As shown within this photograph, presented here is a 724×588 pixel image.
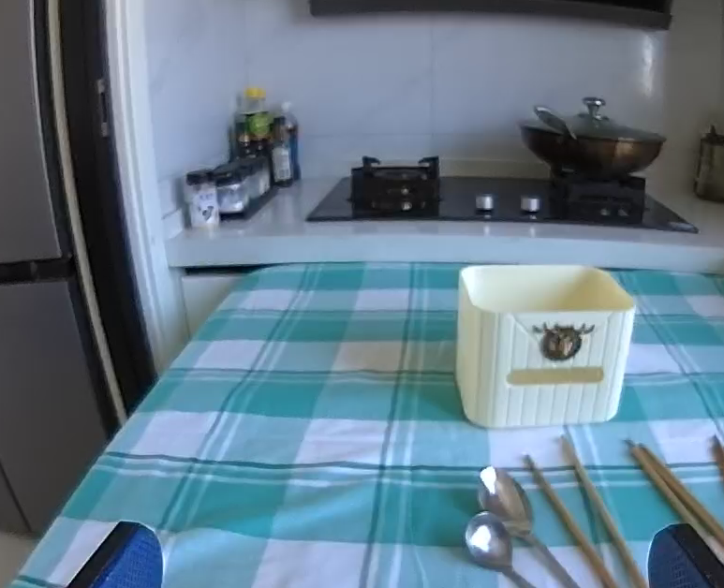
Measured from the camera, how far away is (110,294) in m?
1.00

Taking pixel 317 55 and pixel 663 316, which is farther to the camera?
pixel 317 55

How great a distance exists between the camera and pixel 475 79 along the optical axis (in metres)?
1.39

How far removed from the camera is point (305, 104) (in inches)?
57.69

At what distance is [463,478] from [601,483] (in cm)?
12.4

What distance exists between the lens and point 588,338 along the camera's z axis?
499 mm

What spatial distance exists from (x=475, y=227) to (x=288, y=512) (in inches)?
26.77

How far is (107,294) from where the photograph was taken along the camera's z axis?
998 millimetres

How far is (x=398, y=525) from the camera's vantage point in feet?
1.40

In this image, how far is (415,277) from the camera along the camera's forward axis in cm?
93.1

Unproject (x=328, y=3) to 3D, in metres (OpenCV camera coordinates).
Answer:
(-0.090, -0.706, 1.275)

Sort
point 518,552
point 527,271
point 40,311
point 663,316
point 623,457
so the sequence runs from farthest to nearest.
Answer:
point 40,311
point 663,316
point 527,271
point 623,457
point 518,552

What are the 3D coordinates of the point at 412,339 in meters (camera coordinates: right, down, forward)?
(0.064, 0.057, 0.729)

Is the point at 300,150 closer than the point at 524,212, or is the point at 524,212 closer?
the point at 524,212

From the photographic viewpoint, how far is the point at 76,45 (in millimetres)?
823

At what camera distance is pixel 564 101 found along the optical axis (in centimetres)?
137.7

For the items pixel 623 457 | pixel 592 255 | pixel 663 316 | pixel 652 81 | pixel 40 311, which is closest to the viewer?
pixel 623 457

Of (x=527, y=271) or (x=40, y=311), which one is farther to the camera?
(x=40, y=311)

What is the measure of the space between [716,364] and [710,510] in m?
0.29

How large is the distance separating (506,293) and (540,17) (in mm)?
1039

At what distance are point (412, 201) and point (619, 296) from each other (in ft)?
2.21

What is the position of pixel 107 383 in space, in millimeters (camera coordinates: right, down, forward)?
(-520, 169, 1087)

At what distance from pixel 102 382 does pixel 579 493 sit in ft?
3.16
